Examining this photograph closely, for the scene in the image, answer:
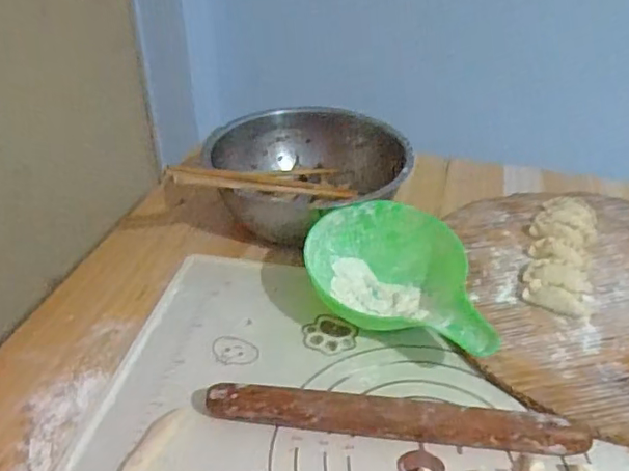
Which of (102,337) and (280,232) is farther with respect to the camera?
(280,232)

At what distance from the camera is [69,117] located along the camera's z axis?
2.800 feet

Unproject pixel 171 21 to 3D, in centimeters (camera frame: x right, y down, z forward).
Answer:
(-26.7, -40.1, 112.0)

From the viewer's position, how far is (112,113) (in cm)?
95.3

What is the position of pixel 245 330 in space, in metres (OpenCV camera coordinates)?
(-0.063, 0.086, 0.543)

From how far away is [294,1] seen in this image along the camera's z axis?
1103 mm

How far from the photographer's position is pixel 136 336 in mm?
534

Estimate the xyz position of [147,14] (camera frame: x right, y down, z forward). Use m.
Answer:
(-0.309, -0.412, 1.112)

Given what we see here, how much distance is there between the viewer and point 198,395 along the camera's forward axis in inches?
18.69

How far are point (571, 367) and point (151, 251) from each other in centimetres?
42.8

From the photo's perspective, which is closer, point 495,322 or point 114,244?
point 495,322

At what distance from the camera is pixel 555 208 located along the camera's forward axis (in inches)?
26.64

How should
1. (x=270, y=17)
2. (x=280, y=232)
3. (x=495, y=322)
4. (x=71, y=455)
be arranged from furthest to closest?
(x=270, y=17) > (x=280, y=232) > (x=495, y=322) > (x=71, y=455)

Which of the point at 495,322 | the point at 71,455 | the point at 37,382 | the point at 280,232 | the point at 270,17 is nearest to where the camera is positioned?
the point at 71,455

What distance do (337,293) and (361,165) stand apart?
23.5cm

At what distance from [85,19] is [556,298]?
29.55 inches

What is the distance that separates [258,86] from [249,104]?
4.0 centimetres

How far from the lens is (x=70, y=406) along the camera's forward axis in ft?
1.543

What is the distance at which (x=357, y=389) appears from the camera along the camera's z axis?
48.7cm

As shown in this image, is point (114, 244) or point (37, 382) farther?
point (114, 244)

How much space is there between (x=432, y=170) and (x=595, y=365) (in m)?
0.351

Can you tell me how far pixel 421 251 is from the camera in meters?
0.582

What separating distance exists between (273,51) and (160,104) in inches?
9.78
